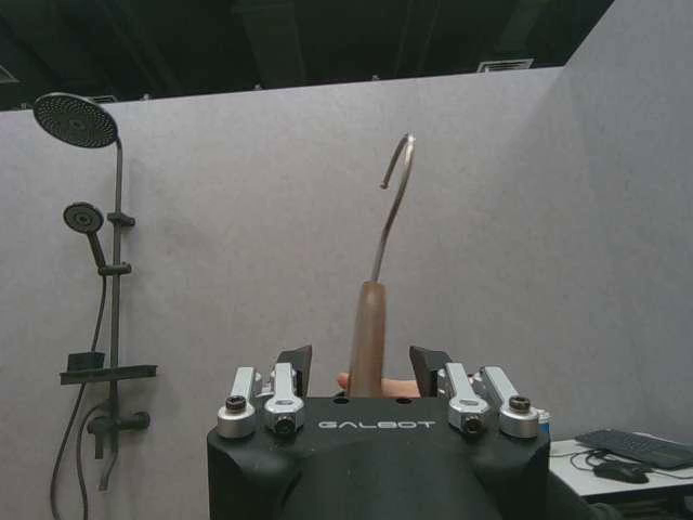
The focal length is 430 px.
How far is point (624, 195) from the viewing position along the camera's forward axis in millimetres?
1486

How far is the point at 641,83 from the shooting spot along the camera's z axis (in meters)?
1.36

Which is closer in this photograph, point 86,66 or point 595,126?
point 595,126

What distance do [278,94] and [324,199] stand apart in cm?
46.9

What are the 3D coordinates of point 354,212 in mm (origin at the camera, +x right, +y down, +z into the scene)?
(50, -191, 1615)

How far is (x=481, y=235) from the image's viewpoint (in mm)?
1597

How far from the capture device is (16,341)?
1.50m

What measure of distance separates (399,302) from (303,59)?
129.83 inches

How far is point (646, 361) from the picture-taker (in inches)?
56.89

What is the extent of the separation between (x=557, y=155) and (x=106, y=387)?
189.1cm

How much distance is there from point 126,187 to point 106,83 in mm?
3019

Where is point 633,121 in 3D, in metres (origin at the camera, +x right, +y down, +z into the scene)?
(0.979, -0.473, 1.407)

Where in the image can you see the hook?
(399,196)

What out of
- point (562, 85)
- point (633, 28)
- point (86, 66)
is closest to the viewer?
point (633, 28)

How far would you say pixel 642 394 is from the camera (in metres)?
1.47

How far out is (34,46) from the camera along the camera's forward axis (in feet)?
11.31

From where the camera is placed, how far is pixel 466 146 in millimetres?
1679
